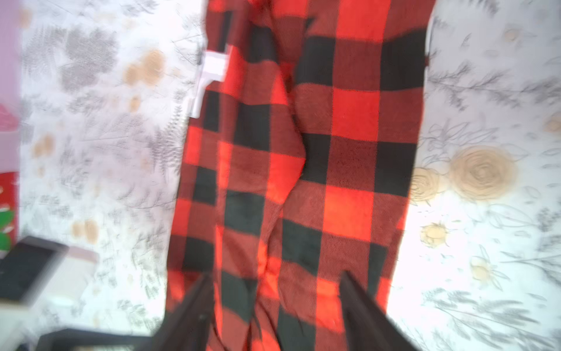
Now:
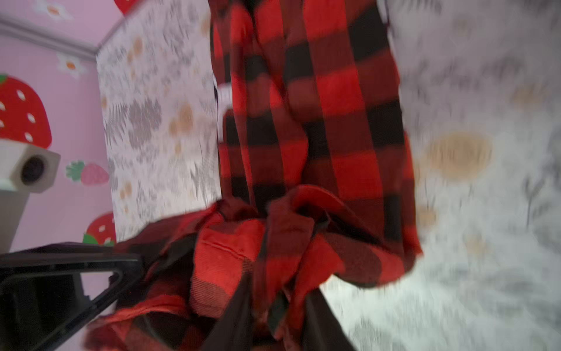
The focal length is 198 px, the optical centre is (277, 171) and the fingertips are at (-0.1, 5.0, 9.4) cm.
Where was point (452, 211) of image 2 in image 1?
[464, 230]
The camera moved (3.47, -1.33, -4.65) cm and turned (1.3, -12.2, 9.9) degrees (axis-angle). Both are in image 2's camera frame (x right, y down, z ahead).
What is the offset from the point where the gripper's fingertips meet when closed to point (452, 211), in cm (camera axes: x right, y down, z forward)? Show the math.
Same point in image 1: (464, 230)
Lens distortion: small
Corrected for the turn = (464, 230) rotated by (-1.3, 12.2, -9.9) degrees = (579, 206)
Parallax in x = 579 - 452 = 127 px
Pixels from centre = 579 - 277 = 302 px
Depth = (focal length * move right - pixels from centre * move ahead) / parallax = (198 * 3.47 - 302 * (-4.65)) / 127 = (687.06 - (-1404.3)) / 127 = 2091.36 / 127 = 16.5 cm
Right of the camera = (x - centre x) * depth / focal length = (452 - 277) * 16.5 / 198 = 14.6 cm
Down from the camera = (y - centre y) * depth / focal length = (211 - 171) * 16.5 / 198 = 3.3 cm
From the fingertips = (right, down, depth) - fingertips = (14.6, 3.3, 16.5) - (-0.1, 5.0, 9.4) = (14.7, -1.7, 7.1) cm
Between the fingers? no
